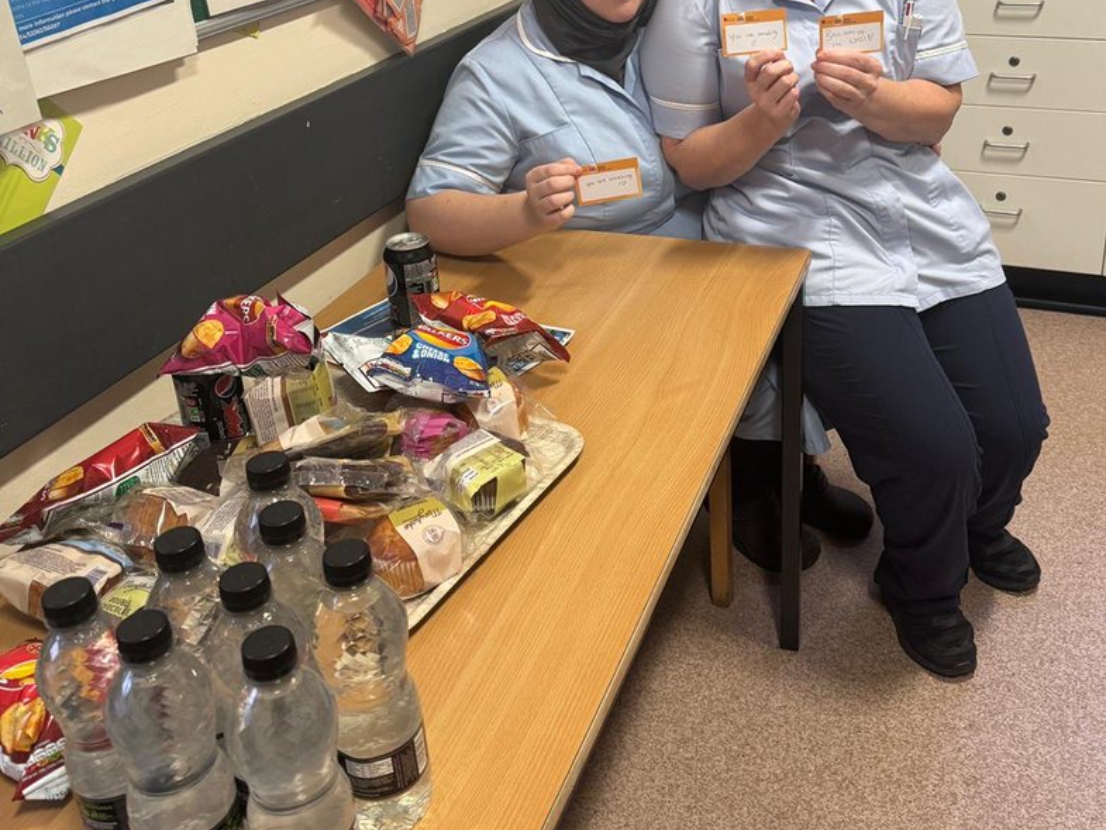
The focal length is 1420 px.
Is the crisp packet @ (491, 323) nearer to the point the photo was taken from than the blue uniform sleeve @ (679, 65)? Yep.
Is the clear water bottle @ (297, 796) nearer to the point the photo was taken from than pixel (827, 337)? Yep.
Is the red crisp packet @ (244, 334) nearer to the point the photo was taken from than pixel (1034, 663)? Yep.
